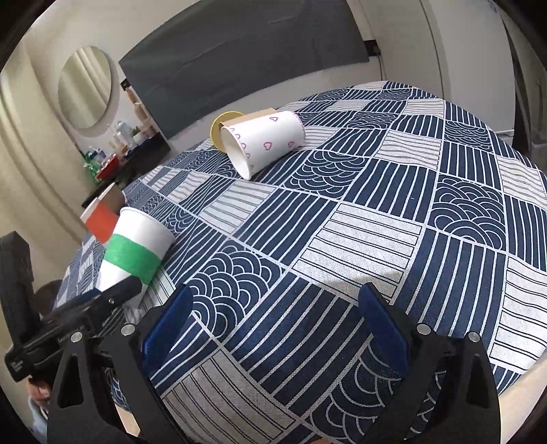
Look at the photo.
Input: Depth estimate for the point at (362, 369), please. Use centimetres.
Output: 8.3 centimetres.
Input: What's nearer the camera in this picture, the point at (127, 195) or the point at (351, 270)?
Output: The point at (351, 270).
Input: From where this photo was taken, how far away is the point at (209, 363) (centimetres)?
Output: 11.7 centimetres.
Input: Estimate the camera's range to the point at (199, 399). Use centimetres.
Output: 9.6 centimetres.
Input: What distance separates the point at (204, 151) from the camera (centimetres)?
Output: 44.1 centimetres.
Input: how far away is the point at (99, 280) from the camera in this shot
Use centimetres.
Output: 15.3 centimetres.
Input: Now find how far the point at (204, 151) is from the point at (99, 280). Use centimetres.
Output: 36.7 centimetres.
